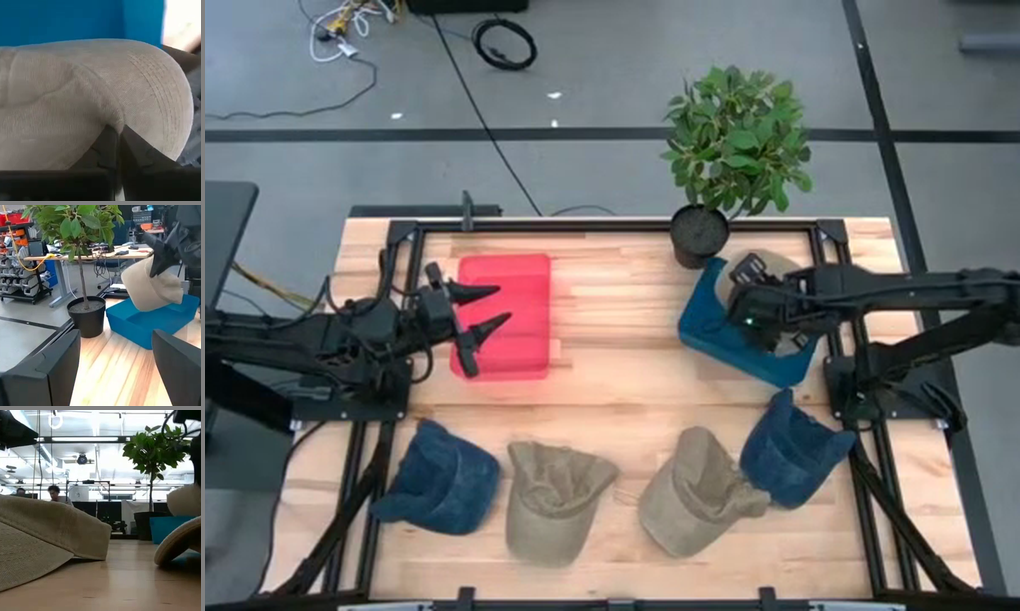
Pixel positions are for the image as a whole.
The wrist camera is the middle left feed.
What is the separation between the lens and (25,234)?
2978 mm

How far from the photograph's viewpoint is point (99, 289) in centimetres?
314.9

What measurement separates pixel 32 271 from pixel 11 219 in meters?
0.87

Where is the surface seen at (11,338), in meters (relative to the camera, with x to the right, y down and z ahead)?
(-1.115, 0.419, 2.264)

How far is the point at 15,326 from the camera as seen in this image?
2552 mm

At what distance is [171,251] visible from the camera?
17.54 inches

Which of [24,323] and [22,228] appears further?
[22,228]

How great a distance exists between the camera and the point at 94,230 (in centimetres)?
45.2

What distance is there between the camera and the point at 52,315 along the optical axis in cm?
272.9

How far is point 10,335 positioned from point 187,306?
7.553 ft

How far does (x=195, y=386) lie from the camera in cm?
6.6

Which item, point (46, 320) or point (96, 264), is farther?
point (96, 264)

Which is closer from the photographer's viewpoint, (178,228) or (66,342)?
(66,342)

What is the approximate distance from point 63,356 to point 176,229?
45.1cm

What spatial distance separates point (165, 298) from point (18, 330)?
2352mm

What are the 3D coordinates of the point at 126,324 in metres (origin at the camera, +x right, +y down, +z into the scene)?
(0.073, 0.053, 0.508)

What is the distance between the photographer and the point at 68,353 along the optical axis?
8.0 cm
